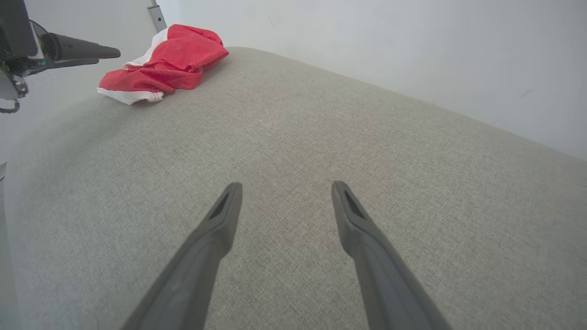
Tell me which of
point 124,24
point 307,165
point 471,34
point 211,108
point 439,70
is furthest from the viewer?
point 124,24

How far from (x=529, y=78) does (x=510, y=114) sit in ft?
0.193

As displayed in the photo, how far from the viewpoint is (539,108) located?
32.4cm

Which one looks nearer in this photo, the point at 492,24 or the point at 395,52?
the point at 492,24

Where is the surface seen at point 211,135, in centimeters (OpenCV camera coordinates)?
(-9.3, -5.1, 24.8)

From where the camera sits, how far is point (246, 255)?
158 mm

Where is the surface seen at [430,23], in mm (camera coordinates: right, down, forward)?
(231, -269, 365)

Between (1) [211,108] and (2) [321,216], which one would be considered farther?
(1) [211,108]

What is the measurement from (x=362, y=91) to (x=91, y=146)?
0.361m

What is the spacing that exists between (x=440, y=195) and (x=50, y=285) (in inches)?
12.75

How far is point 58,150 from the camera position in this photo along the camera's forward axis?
27.9 cm

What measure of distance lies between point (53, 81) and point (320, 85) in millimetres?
960

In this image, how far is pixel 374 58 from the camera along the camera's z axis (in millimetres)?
461

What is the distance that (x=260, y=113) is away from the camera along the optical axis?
27.1 centimetres

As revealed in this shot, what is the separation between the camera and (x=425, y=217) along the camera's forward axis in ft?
0.544

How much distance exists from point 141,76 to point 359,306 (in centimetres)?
36.8

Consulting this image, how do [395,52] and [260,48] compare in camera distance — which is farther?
[260,48]

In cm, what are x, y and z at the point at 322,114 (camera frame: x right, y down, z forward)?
(3.4, -8.0, 26.5)

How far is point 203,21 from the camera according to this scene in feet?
2.647

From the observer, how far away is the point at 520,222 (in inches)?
6.27

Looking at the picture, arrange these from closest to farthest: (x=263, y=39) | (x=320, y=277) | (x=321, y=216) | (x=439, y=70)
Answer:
(x=320, y=277) → (x=321, y=216) → (x=439, y=70) → (x=263, y=39)

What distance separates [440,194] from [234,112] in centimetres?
23.8

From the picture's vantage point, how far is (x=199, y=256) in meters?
0.070
